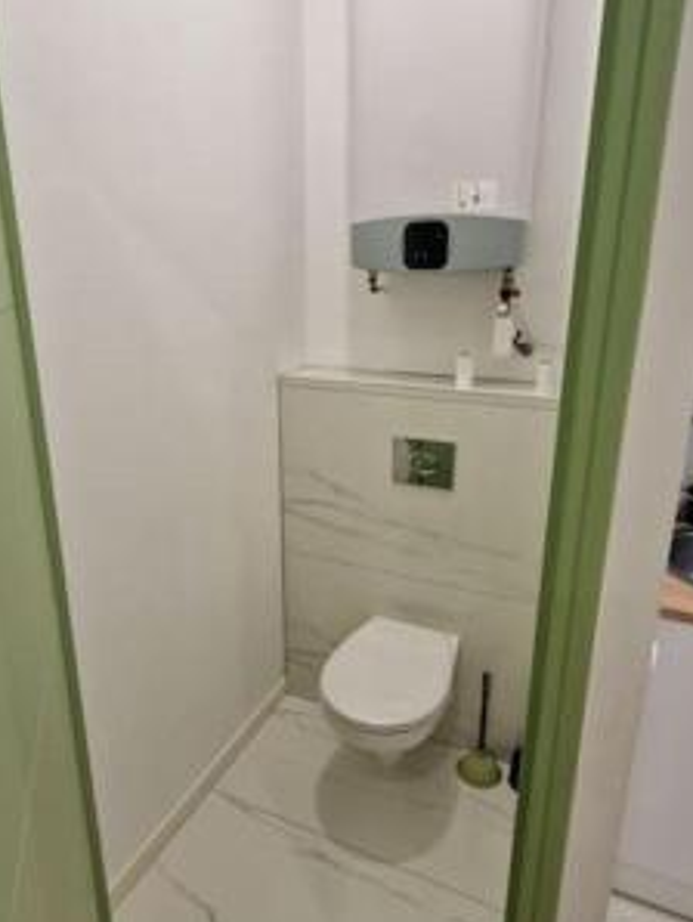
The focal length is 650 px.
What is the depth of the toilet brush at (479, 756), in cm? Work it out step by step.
Edges: (482, 672), (481, 789)
Real span across the line of sight: about 35.5 cm
Apparent span = sqrt((482 - 481)^2 + (789 - 672)^2) = 117 px
Depth = focal length * real span / apparent span = 650 * 35.5 / 117 = 197.2 cm
